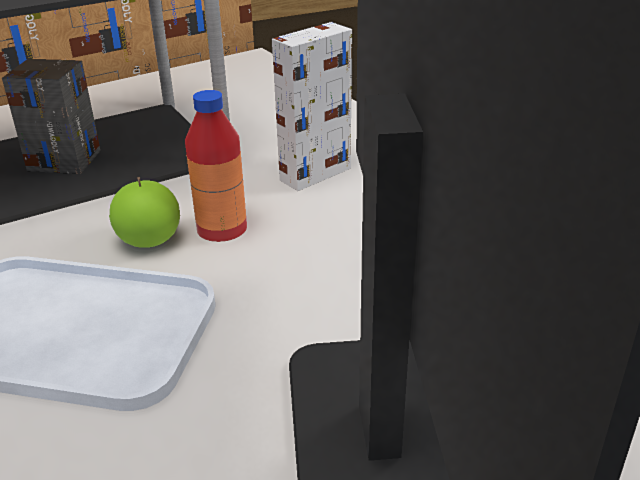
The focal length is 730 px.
- depth at the box at 52,115: 89.8cm.
- depth at the bottle at 215,170: 76.9cm.
- depth at the point at 203,51: 135.7cm.
- depth at the point at 581,438: 21.6cm.
- depth at the point at 639,274: 17.6cm.
- depth at the point at 254,339: 68.1cm.
- the point at 373,339 depth value: 48.3cm.
- camera-to-point at 167,341 distance: 67.6cm.
